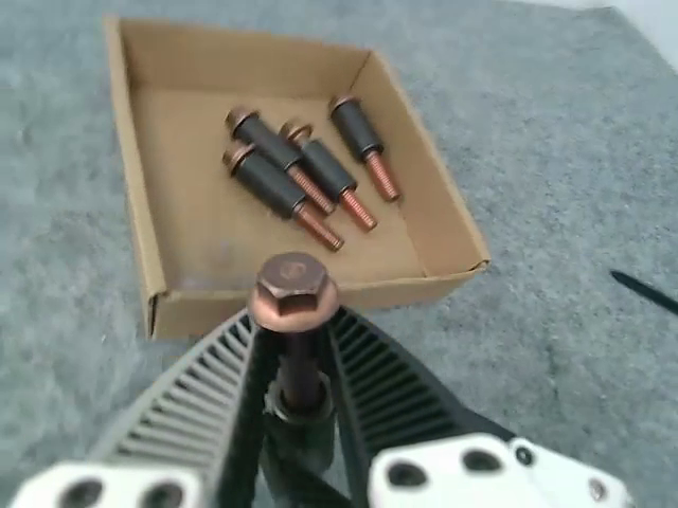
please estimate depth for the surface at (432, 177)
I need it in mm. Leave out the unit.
303

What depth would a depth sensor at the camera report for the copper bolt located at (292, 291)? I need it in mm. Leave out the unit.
110

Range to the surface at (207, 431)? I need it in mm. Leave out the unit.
85

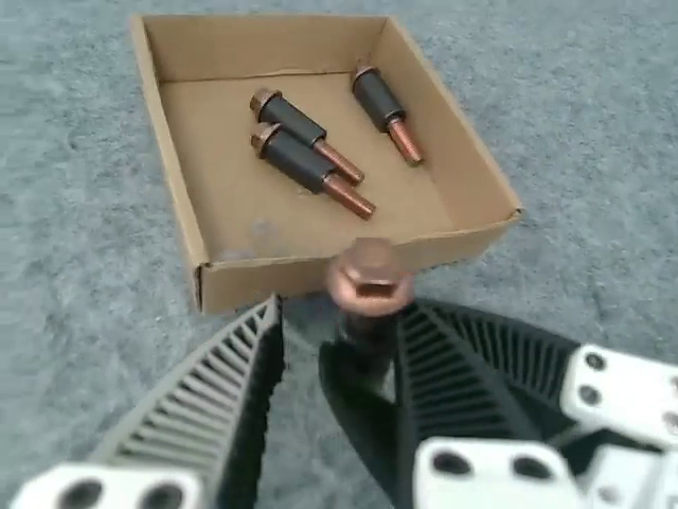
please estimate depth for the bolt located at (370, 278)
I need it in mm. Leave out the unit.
120

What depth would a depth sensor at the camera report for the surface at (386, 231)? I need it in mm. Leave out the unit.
245

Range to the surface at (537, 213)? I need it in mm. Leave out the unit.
273

